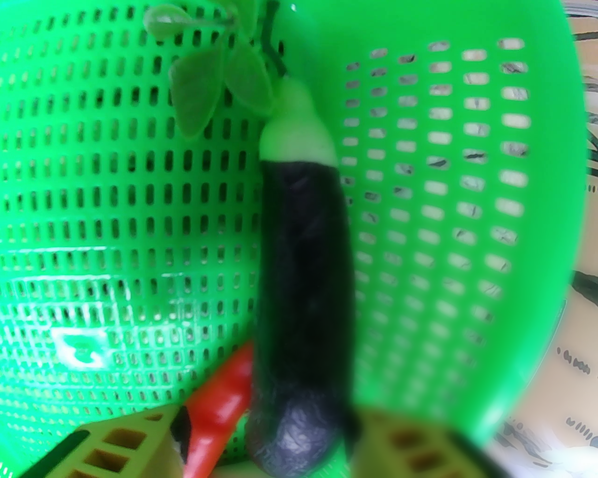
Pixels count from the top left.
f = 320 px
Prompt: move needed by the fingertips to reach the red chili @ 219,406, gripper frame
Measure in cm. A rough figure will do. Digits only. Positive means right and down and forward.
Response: [-2, 4, 2]

